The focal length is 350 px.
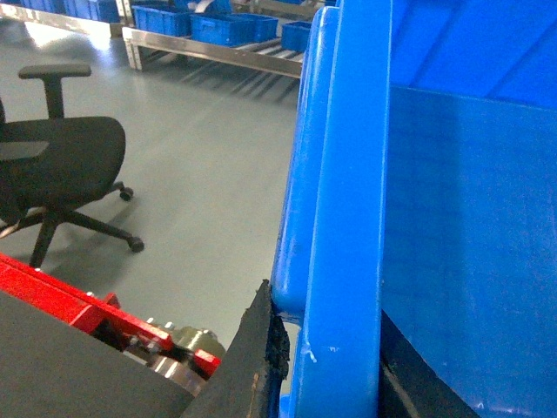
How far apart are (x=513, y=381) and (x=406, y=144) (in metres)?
0.177

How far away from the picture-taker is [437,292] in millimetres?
238

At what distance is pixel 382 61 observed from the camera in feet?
0.302

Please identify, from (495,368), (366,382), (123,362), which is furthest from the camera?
(123,362)

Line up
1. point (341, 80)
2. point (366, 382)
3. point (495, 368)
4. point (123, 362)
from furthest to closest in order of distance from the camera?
point (123, 362) → point (495, 368) → point (341, 80) → point (366, 382)

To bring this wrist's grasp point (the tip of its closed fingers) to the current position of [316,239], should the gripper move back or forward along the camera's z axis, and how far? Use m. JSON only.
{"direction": "back", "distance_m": 0.025}

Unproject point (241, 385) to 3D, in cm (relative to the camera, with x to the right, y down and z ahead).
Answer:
(-0.9, 3.3, 6.8)

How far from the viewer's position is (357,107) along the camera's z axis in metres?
0.087

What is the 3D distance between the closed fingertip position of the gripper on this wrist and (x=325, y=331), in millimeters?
32

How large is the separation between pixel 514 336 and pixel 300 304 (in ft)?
0.725

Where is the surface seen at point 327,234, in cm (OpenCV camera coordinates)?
(0.9, 0.4, 7.6)

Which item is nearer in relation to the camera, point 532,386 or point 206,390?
point 206,390

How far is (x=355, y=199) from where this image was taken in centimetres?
7.8

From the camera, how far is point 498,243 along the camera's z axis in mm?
254

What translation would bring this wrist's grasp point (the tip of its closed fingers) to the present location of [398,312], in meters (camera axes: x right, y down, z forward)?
(0.065, 0.041, 0.133)

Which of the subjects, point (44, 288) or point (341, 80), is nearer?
point (341, 80)

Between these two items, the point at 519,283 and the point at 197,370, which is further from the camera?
the point at 197,370

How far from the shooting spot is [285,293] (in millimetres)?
82

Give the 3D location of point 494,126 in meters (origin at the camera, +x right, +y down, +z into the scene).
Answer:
(0.167, -0.073, 0.282)

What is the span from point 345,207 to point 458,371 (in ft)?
0.648

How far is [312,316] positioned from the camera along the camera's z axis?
0.069m

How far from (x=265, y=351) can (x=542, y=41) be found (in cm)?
29.4

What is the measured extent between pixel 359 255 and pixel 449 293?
19.5cm

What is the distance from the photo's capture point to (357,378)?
0.064 metres

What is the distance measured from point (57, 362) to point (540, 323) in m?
0.424

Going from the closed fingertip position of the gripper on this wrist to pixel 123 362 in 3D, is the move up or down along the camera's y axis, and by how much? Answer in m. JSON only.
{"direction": "down", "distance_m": 0.127}

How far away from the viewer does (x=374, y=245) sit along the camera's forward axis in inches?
2.93
